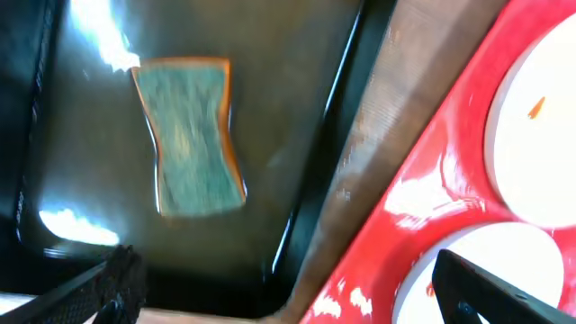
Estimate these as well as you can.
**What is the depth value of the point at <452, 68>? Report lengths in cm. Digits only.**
22.7

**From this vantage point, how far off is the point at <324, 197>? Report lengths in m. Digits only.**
0.190

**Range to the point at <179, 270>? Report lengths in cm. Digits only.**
21.9

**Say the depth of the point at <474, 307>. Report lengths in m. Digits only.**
0.075

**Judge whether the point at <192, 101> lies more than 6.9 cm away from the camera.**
Yes

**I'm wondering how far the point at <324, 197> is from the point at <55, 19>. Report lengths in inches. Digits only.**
7.5

